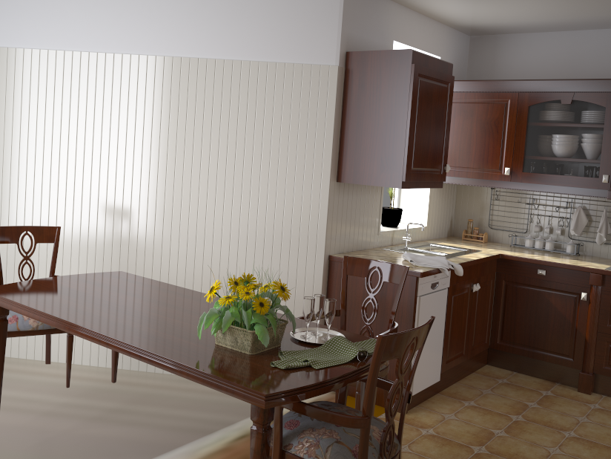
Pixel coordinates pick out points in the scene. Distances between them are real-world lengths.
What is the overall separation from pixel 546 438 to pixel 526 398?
588 mm

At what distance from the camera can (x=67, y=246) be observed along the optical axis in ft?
13.3

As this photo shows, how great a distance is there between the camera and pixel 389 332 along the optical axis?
2.86 m

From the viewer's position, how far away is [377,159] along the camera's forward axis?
3.79 metres

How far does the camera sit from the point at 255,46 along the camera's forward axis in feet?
12.6

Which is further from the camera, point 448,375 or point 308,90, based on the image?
point 448,375

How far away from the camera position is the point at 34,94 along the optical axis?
3.96m

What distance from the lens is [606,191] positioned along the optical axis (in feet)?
14.3

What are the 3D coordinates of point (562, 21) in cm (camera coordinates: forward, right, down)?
(453, 178, -144)

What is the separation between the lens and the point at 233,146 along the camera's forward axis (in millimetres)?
3914

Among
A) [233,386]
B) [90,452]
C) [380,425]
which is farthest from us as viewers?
[90,452]

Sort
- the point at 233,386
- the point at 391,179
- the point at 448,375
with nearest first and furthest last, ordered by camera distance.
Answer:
the point at 233,386
the point at 391,179
the point at 448,375

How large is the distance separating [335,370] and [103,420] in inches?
70.7

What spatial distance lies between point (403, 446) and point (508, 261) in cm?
179

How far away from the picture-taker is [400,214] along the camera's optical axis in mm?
4770

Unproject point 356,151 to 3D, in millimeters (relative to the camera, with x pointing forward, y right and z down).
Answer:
(3869, 299, -459)

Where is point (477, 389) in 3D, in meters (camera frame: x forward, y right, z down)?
(4.27, 1.08, 1.01)

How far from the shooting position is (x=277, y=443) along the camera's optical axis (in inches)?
81.1

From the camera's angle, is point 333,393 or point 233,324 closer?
point 233,324

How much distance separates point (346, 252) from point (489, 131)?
1.50 m

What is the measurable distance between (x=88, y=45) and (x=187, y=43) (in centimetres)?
62

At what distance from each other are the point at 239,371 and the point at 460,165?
3.34 meters

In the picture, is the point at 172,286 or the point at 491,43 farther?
the point at 491,43
